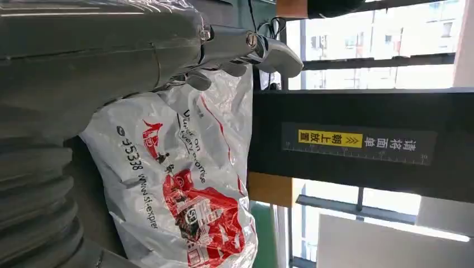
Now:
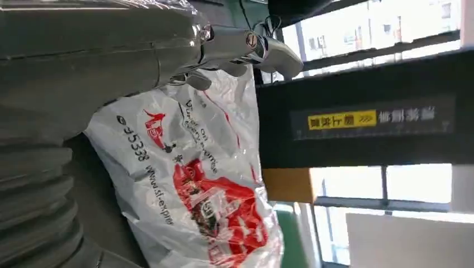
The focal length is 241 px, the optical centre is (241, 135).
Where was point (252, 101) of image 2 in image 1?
[248, 112]
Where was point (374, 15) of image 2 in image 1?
[378, 23]
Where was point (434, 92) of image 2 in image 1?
[419, 127]
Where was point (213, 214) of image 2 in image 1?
[196, 221]
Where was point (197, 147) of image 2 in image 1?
[189, 158]
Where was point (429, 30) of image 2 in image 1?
[426, 49]
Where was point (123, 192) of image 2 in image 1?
[113, 194]
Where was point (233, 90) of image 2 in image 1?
[231, 99]
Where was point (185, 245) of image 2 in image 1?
[165, 247]
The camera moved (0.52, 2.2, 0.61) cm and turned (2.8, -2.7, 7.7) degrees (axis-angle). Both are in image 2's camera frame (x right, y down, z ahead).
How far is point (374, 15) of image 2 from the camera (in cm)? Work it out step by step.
In image 1: (378, 23)
Lens distortion: small
With the camera's turn undone = (378, 23) rotated by (-2.8, 2.7, -7.7) degrees = (374, 16)
Shift in y = 16 - 15 = 1 px, too small to triangulate
Depth ≈ 199.8 cm
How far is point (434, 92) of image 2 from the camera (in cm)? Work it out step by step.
In image 1: (419, 127)
Lens distortion: small
With the camera's turn undone = (419, 127) rotated by (-2.8, 2.7, -7.7) degrees = (435, 113)
Shift in y = 113 - 92 = 21 px
Pixels from centre = 113 - 135 = -22 px
Depth = (focal length * move down - pixels from centre * move ahead) / shift = (241 * 2.2 - (-22) * 0.61) / 21 = (530.2 - (-13.42)) / 21 = 543.62 / 21 = 25.9 cm
